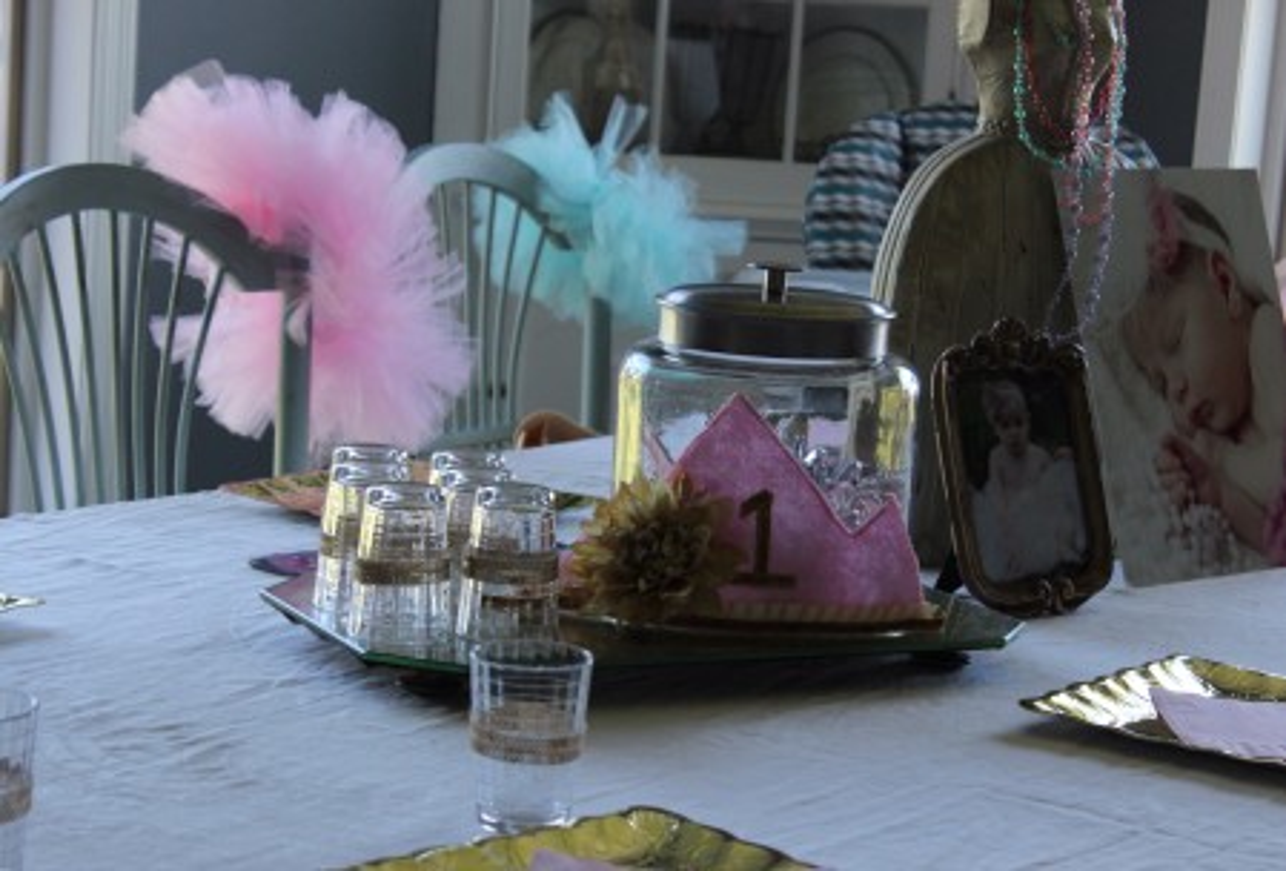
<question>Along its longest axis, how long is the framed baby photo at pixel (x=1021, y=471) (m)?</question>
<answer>Around 0.19 m long.</answer>
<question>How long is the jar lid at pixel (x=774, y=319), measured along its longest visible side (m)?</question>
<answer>My estimate is 0.13 m.</answer>
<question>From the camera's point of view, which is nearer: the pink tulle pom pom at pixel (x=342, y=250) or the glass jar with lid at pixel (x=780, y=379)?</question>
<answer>The glass jar with lid is closer to the camera.</answer>
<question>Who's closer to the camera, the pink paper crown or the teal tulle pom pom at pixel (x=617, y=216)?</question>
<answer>Should be the pink paper crown.</answer>
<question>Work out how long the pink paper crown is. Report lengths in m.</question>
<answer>It's about 0.16 m long.</answer>
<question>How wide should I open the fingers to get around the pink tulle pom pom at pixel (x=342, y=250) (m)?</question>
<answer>The pink tulle pom pom at pixel (x=342, y=250): about 0.22 m.</answer>
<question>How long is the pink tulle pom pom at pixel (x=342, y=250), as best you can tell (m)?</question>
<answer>Estimated 0.34 m.</answer>
